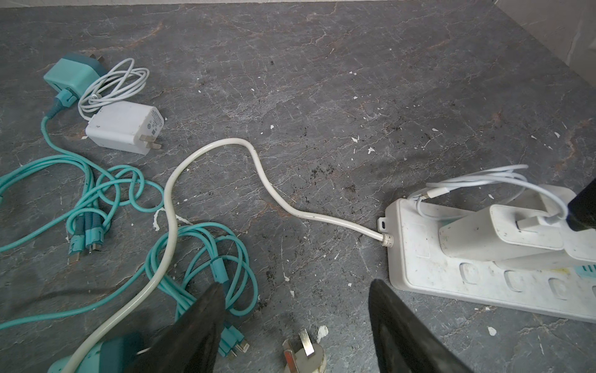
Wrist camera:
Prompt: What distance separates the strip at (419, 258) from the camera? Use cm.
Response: 19 cm.

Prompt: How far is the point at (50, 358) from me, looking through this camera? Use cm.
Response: 16 cm.

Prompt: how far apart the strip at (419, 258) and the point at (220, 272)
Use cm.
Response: 18 cm.

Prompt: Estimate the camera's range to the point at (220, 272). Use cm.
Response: 18 cm.

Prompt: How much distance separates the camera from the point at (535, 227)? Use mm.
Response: 146 mm.

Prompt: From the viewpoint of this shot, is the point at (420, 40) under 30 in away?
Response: Yes.

